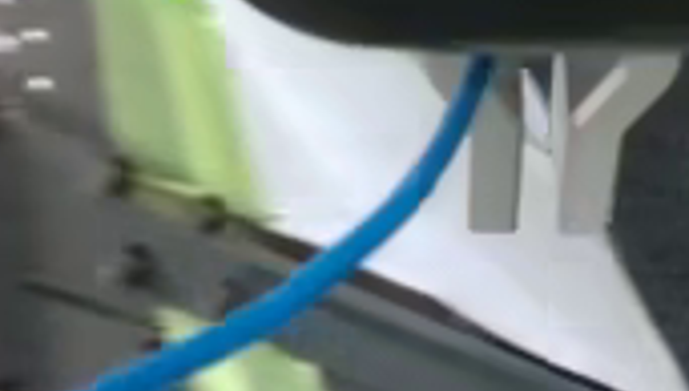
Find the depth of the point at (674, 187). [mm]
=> 628 millimetres.
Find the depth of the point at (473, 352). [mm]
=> 419 millimetres.
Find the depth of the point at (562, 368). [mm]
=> 465 millimetres.
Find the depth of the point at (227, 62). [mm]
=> 408 millimetres.
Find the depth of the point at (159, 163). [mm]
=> 337 millimetres.
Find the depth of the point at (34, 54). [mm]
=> 327 millimetres.
